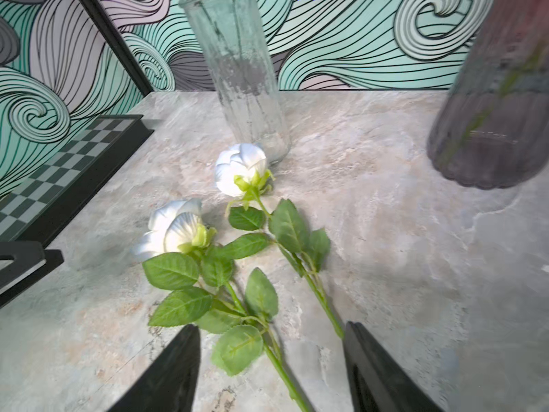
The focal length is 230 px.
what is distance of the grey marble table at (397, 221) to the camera 24.4 cm
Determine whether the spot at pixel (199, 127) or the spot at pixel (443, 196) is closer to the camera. The spot at pixel (443, 196)
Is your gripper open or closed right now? It's open.
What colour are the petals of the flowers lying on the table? White
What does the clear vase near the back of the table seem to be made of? Clear glass or plastic
